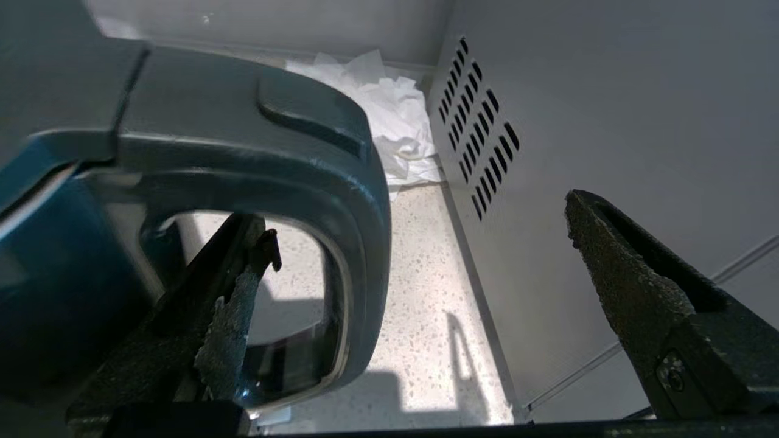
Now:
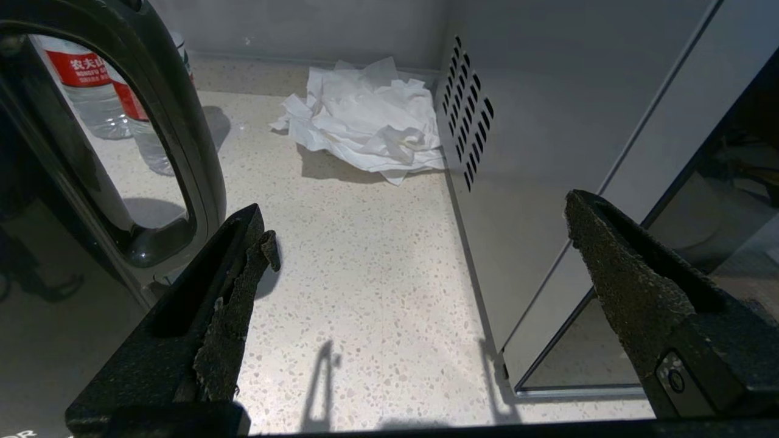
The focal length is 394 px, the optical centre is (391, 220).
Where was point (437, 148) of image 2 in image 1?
[431, 157]
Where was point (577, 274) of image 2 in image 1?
hidden
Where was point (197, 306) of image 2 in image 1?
on the gripper
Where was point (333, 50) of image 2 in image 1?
[312, 40]
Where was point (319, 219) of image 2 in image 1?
[310, 246]
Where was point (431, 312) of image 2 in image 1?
[442, 354]
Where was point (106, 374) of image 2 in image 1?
on the gripper
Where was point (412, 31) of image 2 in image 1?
[402, 23]
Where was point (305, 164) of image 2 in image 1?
hidden
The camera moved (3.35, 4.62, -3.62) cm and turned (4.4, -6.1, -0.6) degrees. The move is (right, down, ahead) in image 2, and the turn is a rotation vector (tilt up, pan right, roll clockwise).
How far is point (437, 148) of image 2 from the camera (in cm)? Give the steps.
Match in image 1: (431, 157)
Lens distortion: small
With the camera's turn undone = (431, 157) rotated by (-4.4, 6.1, 0.6) degrees = (474, 188)
Parallax in y = 188 - 148 = 40 px
Pixels from centre = 188 - 220 = -32 px
Depth = (focal length * move down - pixels from centre * move ahead) / parallax = (394 * 4.62 - (-32) * (-3.62)) / 40 = (1820.28 - 115.84) / 40 = 1704.44 / 40 = 42.6 cm
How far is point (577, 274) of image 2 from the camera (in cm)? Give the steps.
Match in image 1: hidden, so can't triangulate
Depth: about 16.6 cm
